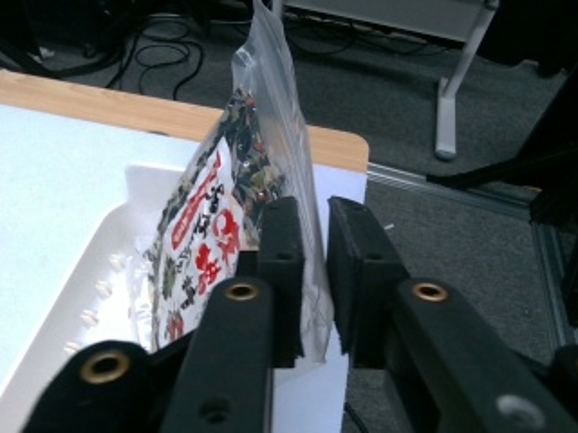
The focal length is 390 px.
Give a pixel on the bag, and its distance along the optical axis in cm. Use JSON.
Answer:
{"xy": [228, 217], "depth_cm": 19.2}

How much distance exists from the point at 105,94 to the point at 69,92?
46mm

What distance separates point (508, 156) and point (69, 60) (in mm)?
1744

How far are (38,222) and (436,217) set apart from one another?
44.73 inches

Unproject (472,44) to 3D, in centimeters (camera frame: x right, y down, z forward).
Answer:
(65.7, -61.9, 142.1)

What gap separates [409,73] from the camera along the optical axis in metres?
1.715

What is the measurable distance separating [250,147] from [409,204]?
1.153 meters

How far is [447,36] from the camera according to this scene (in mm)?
1462

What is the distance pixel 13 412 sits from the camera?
228 millimetres

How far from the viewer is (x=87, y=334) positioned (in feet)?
0.943

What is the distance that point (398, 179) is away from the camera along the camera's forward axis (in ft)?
4.348

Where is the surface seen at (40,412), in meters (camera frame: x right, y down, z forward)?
(-0.031, 0.025, 0.048)

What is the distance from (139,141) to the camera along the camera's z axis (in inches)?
16.80

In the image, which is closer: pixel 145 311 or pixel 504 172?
pixel 145 311

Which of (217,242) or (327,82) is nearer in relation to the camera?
(217,242)

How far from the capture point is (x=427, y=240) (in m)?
1.197

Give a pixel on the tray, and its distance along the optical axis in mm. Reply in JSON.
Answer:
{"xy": [100, 271], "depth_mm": 301}

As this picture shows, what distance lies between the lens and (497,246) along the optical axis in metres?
1.213

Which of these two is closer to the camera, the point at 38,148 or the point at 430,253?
the point at 38,148
